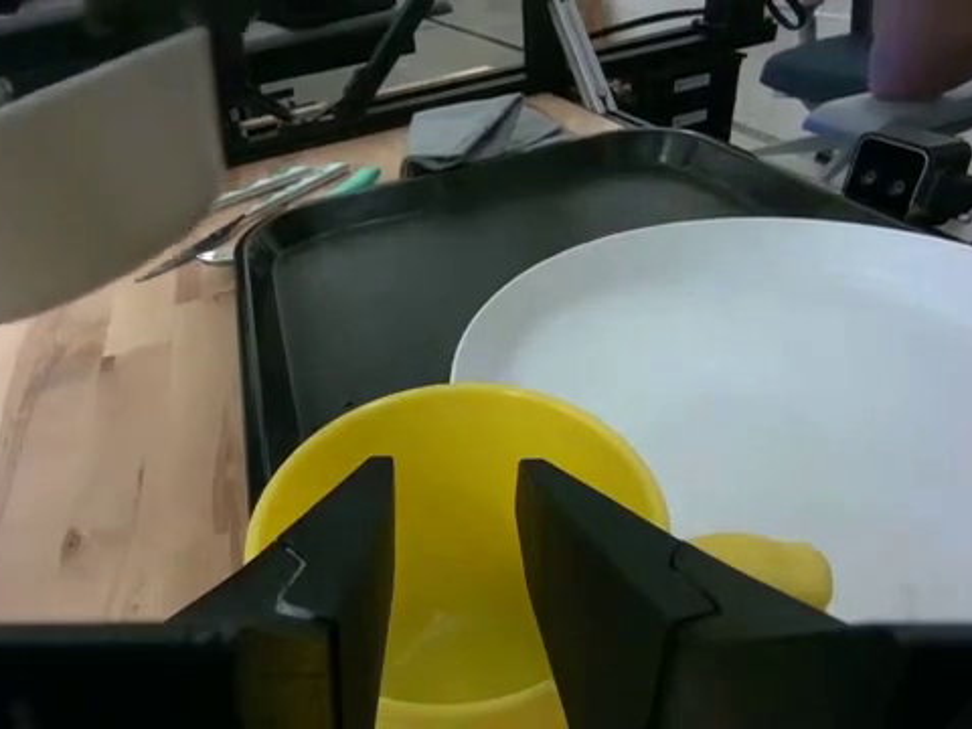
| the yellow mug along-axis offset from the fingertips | 6.3 centimetres |
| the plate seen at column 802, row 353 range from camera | 29.6 centimetres |
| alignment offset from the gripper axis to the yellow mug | right by 1.1 centimetres; down by 10.1 centimetres |
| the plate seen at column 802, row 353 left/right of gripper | right |
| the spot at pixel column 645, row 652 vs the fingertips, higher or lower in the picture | lower |
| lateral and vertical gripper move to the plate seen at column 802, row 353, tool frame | right by 17.3 centimetres; down by 3.8 centimetres |
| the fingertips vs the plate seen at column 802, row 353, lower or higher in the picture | lower |
